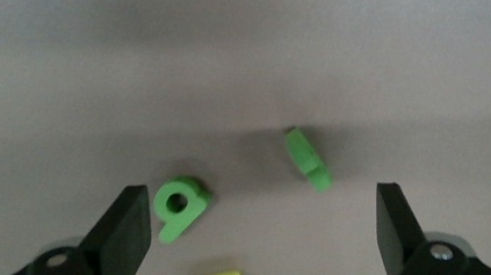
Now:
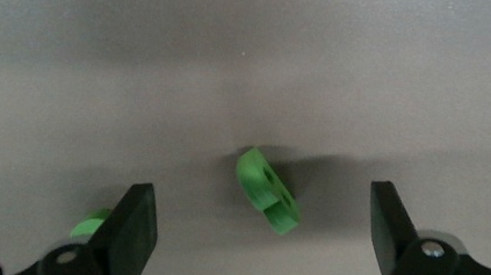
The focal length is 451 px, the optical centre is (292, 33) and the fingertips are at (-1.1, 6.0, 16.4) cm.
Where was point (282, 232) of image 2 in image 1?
[321, 189]
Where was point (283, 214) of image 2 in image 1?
[321, 175]
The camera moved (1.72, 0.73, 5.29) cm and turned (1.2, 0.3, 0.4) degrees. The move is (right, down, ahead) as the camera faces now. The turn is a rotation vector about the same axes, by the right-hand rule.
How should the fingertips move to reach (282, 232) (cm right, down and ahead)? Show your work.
Same point in image 1: (321, 189)
Lens distortion: small
With the camera's turn undone = (321, 189) rotated by (-1.2, -0.3, -0.4) degrees = (320, 199)
Parallax in x = 320 - 282 = 38 px
Pixels from centre = 320 - 292 = 28 px
Depth = (focal length · move right - pixels from centre · move ahead) / parallax = (451 · 1.72 - 28 · 5.29) / 38 = (775.72 - 148.12) / 38 = 627.6 / 38 = 16.5 cm
Right of the camera = (x - centre x) · depth / focal length = (282 - 292) · 16.5 / 451 = -0.4 cm
Down from the camera = (y - centre y) · depth / focal length = (232 - 33) · 16.5 / 451 = 7.3 cm
Offset = (right, down, depth) - fingertips = (-0.4, 7.3, 16.5) - (-1.1, 6.0, 16.4) = (0.7, 1.3, 0.1) cm
If I closed now, would that point be between the fingertips? maybe
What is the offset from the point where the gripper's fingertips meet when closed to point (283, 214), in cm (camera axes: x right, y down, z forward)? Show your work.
Same point in image 1: (321, 175)
Lens distortion: small
With the camera's turn undone = (321, 175) rotated by (-1.2, -0.3, -0.4) degrees = (320, 185)
Parallax in x = 320 - 283 = 37 px
Pixels from centre = 320 - 292 = 28 px
Depth = (focal length · move right - pixels from centre · move ahead) / parallax = (451 · 1.72 - 28 · 5.29) / 37 = (775.72 - 148.12) / 37 = 627.6 / 37 = 17.0 cm
Right of the camera = (x - centre x) · depth / focal length = (283 - 292) · 17.0 / 451 = -0.3 cm
Down from the camera = (y - centre y) · depth / focal length = (214 - 33) · 17.0 / 451 = 6.8 cm
Offset = (right, down, depth) - fingertips = (-0.3, 6.8, 17.0) - (-1.1, 6.0, 16.4) = (0.8, 0.8, 0.6) cm
If I closed now, would that point be between the fingertips? maybe
